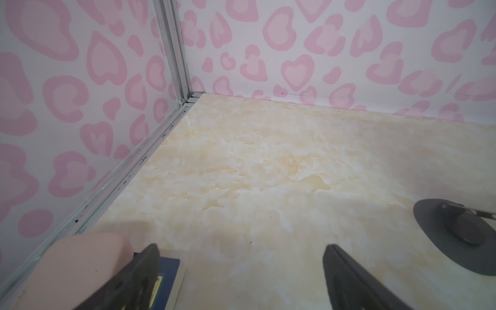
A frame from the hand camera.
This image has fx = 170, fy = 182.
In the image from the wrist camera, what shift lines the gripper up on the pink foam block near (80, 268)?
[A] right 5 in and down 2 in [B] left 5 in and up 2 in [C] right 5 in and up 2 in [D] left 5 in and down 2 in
D
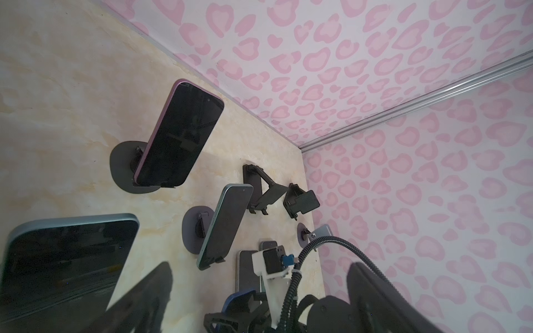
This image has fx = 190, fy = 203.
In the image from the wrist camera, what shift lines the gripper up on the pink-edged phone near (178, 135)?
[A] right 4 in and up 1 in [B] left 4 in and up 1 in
B
